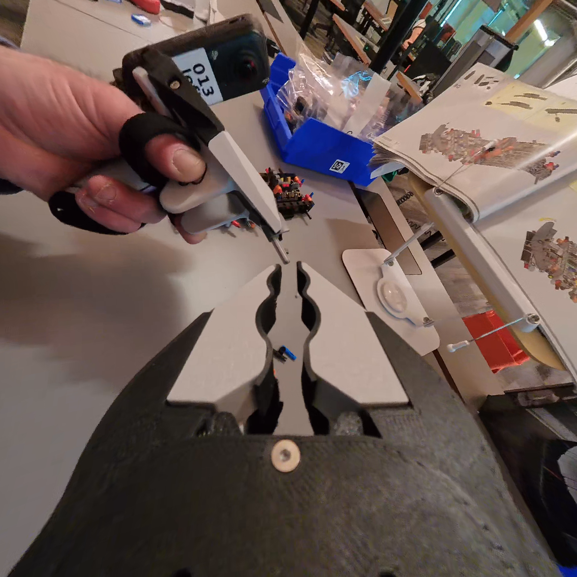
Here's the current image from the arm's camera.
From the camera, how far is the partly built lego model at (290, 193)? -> About 0.409 m from the camera.
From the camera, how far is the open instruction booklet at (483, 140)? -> About 0.330 m from the camera.
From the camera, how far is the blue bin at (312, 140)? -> About 0.469 m from the camera.
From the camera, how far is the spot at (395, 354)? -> About 0.077 m from the camera.
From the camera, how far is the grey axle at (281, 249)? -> About 0.160 m from the camera.
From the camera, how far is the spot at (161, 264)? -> About 0.282 m from the camera.
